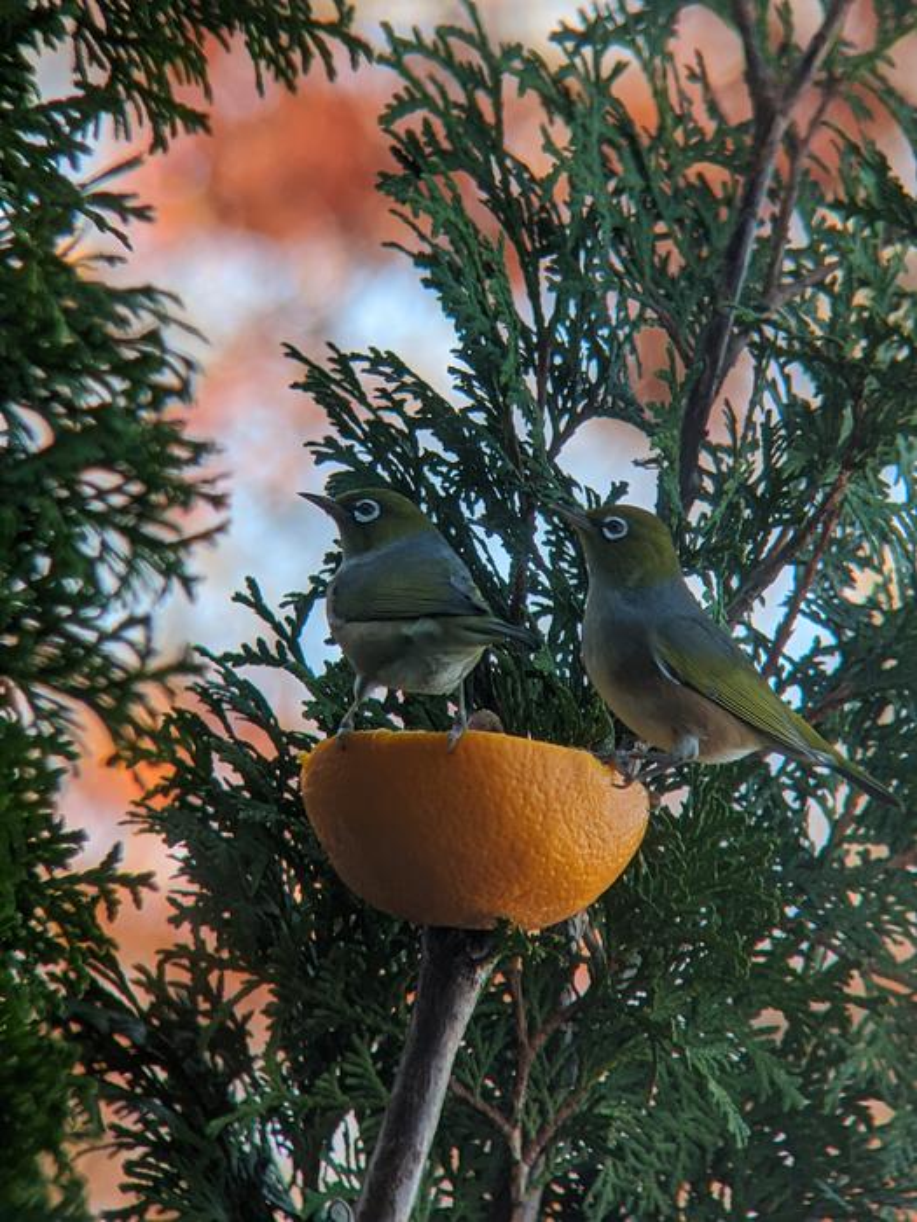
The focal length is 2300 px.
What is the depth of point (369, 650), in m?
0.524
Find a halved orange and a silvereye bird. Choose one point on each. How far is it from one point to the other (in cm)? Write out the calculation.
Halved orange: at (470, 824), depth ~ 50.7 cm
Silvereye bird: at (678, 659), depth ~ 55.5 cm
Gap across the image ~ 6.2 cm
Depth gap = 55.5 - 50.7 = 4.8 cm
Total distance = sqrt(gap across the image**2 + depth gap**2) = sqrt(6.2**2 + 4.8**2) = 7.8 cm
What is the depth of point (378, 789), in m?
0.508
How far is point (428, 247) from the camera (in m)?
0.641
